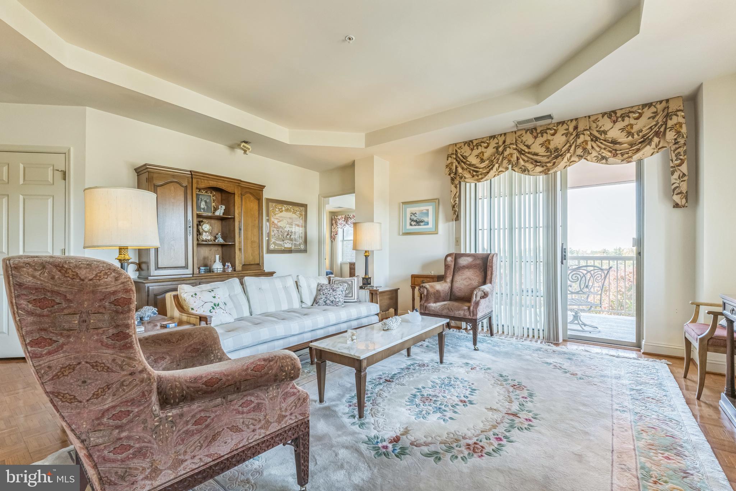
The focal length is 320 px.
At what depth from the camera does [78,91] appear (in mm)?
2953

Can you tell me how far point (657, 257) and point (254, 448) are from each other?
158 inches

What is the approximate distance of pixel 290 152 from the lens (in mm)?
4793

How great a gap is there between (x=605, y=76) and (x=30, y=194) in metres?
5.55

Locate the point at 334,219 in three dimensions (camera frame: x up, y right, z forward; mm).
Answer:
(733, -952, 9102)

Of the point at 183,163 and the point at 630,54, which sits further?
the point at 183,163

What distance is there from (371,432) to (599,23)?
10.7ft

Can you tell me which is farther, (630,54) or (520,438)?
(630,54)

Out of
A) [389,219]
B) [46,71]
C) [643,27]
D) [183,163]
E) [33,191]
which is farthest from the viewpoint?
[389,219]

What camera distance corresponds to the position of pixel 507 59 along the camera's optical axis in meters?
2.87

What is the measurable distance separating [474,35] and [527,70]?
0.81 m

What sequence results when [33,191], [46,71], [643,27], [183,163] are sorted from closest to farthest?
[643,27], [46,71], [33,191], [183,163]

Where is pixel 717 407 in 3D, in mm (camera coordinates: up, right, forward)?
(-1099, 2370, 2178)

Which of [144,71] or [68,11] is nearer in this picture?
[68,11]

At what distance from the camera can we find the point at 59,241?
3.29m

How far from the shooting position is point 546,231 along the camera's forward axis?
12.9 ft

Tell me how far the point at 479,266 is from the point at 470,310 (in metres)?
0.83

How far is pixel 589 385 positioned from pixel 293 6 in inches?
141

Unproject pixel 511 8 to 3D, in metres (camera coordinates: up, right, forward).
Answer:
(1.66, 1.01, 2.26)

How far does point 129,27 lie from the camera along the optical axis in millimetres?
2412

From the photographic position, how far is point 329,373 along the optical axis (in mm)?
2775

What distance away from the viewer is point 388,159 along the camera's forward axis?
518 cm

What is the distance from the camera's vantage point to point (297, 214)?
554 centimetres
